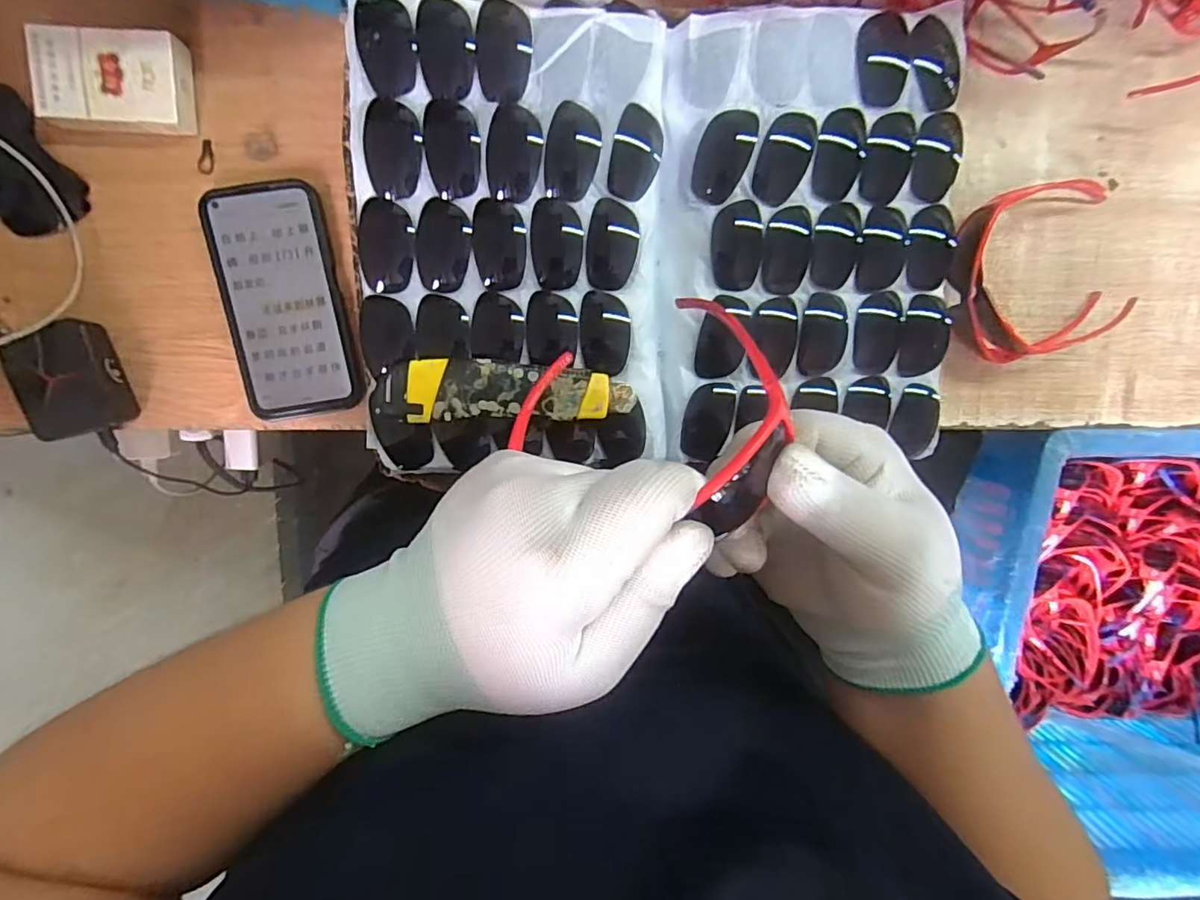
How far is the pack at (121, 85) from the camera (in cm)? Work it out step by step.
Edge pixels: (29, 76), (195, 83)
Real size parallel to the image plane ≈ 11.2 cm
Apparent size = √((195 - 29)² + (83 - 76)²) = 166 px
Focal length ≈ 560 px
Distance = focal length × real size / apparent size = 560 × 11.2 / 166 = 37.8 cm
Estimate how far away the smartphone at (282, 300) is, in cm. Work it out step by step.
Edge pixels: (254, 183), (310, 414)
Real size parallel to the image plane ≈ 17.6 cm
Apparent size = √((310 - 254)² + (414 - 183)²) = 238 px
Distance = focal length × real size / apparent size = 560 × 17.6 / 238 = 41.4 cm
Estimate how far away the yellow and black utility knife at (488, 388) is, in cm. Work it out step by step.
Edge pixels: (371, 392), (634, 392)
Real size parallel to the image plane ≈ 16.8 cm
Apparent size = 634 - 371 = 263 px
Distance = focal length × real size / apparent size = 560 × 16.8 / 263 = 35.8 cm
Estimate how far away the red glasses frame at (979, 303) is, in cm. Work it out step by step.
Edge pixels: (961, 341), (1136, 297)
Real size parallel to the image plane ≈ 14.2 cm
Apparent size = √((1136 - 961)² + (341 - 297)²) = 180 px
Distance = focal length × real size / apparent size = 560 × 14.2 / 180 = 44.2 cm
